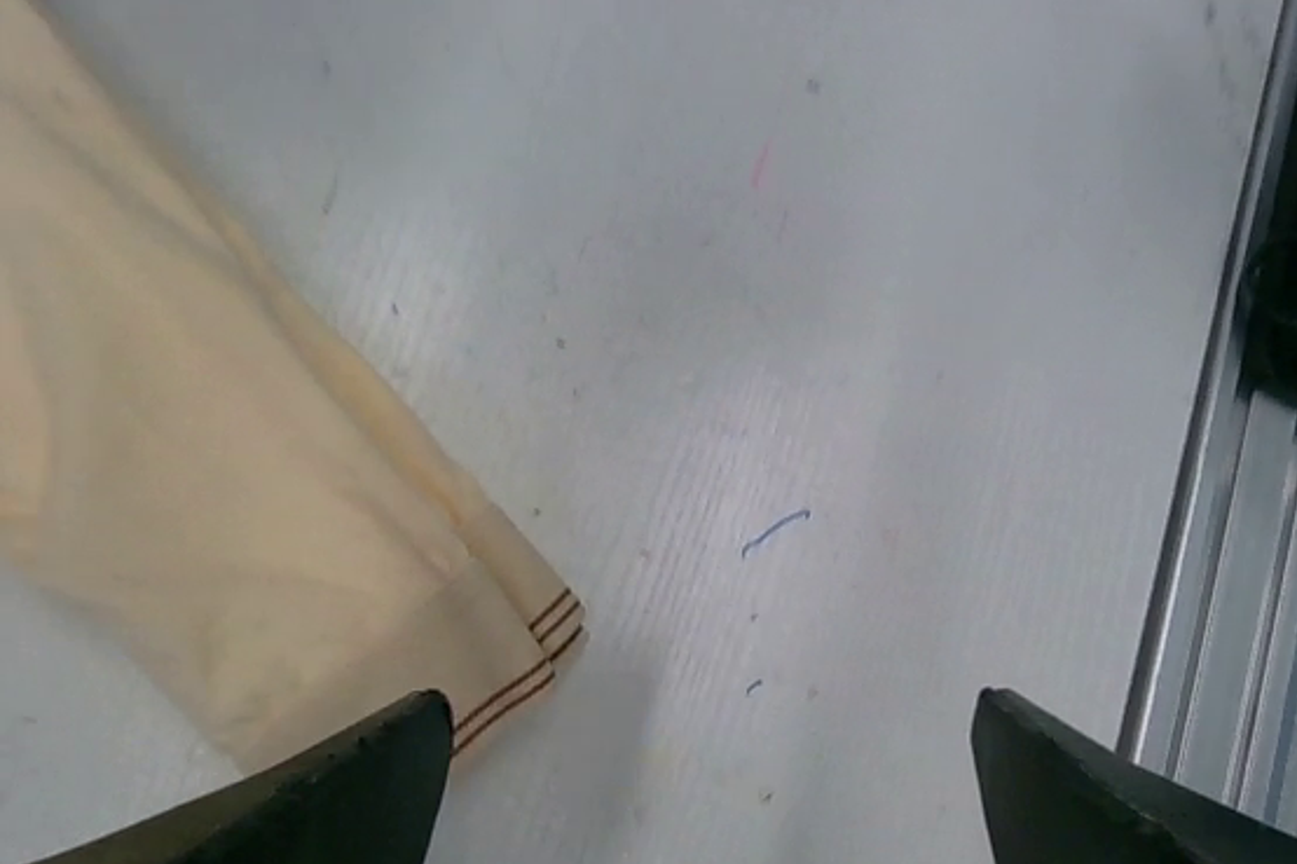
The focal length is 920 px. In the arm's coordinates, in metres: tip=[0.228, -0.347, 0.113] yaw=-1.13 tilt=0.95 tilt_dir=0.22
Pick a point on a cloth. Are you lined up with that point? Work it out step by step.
Cloth: at (221, 483)
Spot straight below the gripper: (616, 674)
Offset right in the picture: about -0.092 m
Offset up in the picture: about 0.044 m
Picture right, in the arm's axes = (cos(yaw), sin(yaw)) = (cos(-1.13), sin(-1.13)) = (0.427, -0.904)
Picture up, in the arm's axes = (-sin(yaw), cos(yaw)) = (0.904, 0.427)
Move = offset right * picture right + offset up * picture up = -0.092 * (0.427, -0.904) + 0.044 * (0.904, 0.427) = (0.000, 0.102) m
New position = tip + move = (0.228, -0.347) + (0.000, 0.102) = (0.228, -0.245) m
Length of the move = sqrt(0.000^2 + 0.102^2) = 0.102 m
Lined up (within 0.02 m)? 0.102 >= 0.02, so no
